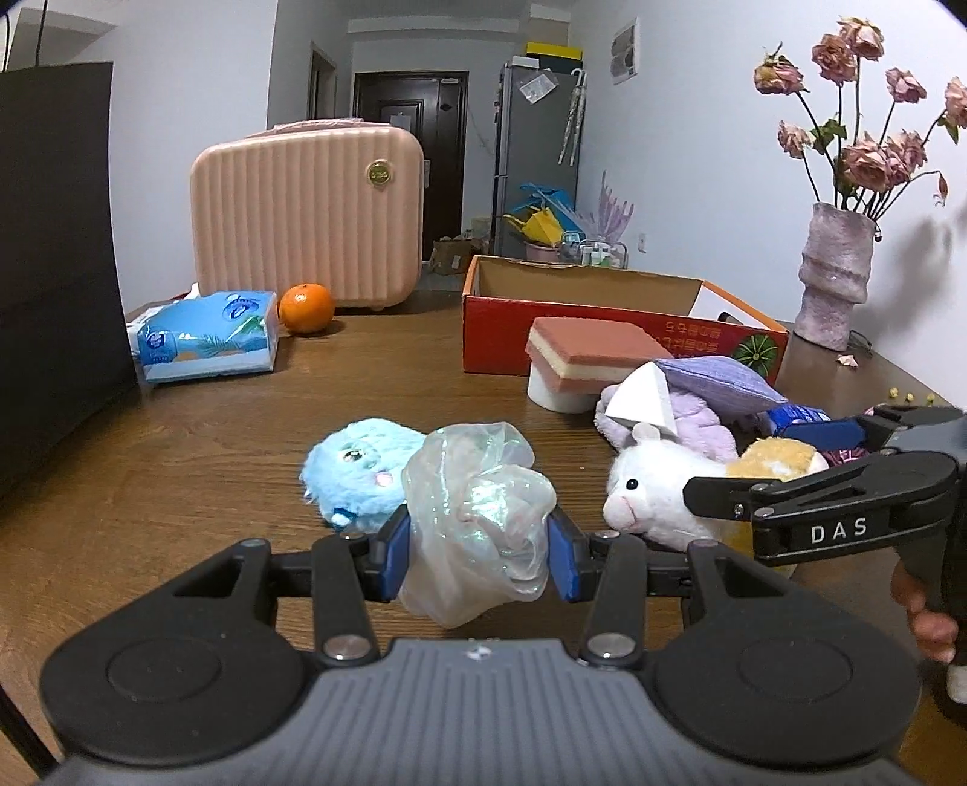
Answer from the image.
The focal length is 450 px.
### Tell me if the plastic bag at (x=478, y=506) is wider than 70 millimetres. Return JSON.
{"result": false}

### What is the real-world size of the plastic bag at (x=478, y=506) at its longest? Use mm. Return JSON.
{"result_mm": 61}

### Kindly provide the distance between the cardboard box at (x=706, y=306) and the plastic bag at (x=478, y=506). Use mm. Return JSON.
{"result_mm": 547}

### Which is nearer to us in this shot, the cardboard box at (x=706, y=306) or the plastic bag at (x=478, y=506)? Return JSON.
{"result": "plastic bag"}

### How far off is the fuzzy blue plush from whoever took this picture? Use mm. Return JSON.
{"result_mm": 209}

